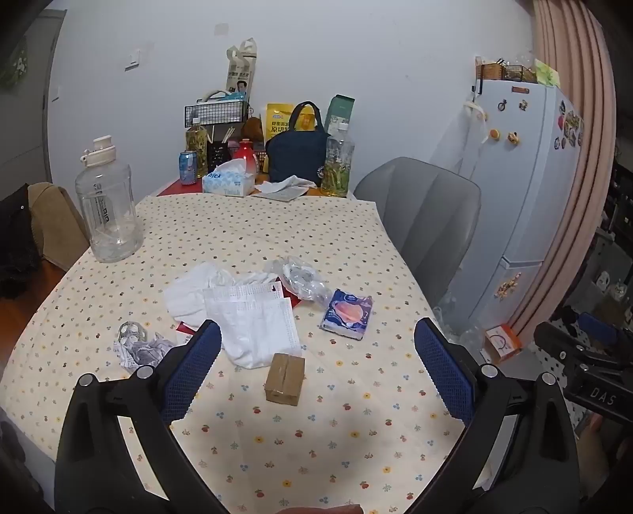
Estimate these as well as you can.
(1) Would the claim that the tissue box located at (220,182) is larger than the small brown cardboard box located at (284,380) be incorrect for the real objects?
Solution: no
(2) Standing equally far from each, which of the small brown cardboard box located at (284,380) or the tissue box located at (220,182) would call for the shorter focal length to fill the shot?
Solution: the tissue box
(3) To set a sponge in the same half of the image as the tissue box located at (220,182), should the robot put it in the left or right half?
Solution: left
